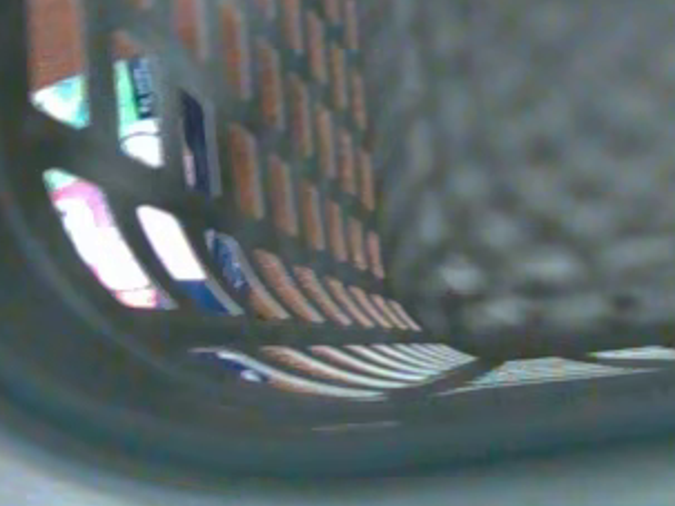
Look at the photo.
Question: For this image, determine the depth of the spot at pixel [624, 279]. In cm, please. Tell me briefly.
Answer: I'd say 28 cm.

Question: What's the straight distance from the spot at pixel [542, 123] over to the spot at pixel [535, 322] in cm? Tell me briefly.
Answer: About 8 cm.

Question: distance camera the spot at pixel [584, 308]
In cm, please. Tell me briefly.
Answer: Roughly 29 cm from the viewpoint.

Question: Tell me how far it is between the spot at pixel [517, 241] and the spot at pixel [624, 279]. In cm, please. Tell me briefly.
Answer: Around 5 cm, point to point.

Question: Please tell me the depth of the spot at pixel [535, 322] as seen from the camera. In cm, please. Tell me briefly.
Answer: That's 29 cm.

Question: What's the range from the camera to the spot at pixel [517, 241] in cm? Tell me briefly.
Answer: 30 cm or so.

